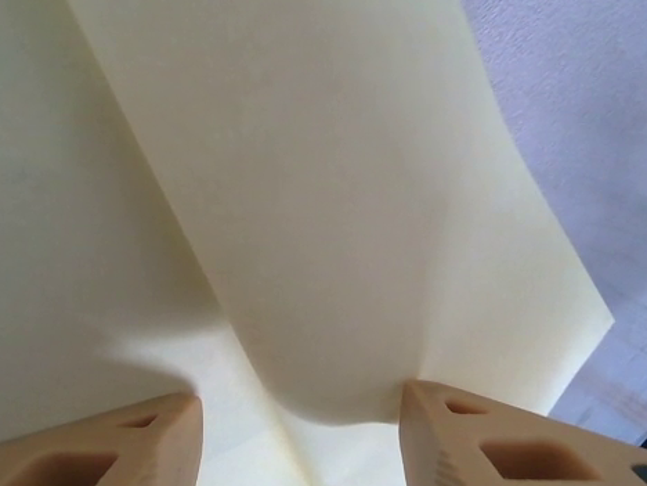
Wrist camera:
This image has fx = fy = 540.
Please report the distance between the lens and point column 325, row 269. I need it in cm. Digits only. 9.1
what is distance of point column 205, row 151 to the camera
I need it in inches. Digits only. 2.7
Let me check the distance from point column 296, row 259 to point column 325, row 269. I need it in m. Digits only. 0.007
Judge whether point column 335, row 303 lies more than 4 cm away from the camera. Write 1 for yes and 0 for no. 1
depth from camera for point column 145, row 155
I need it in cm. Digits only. 6.4
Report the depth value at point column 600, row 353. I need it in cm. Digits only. 27.4
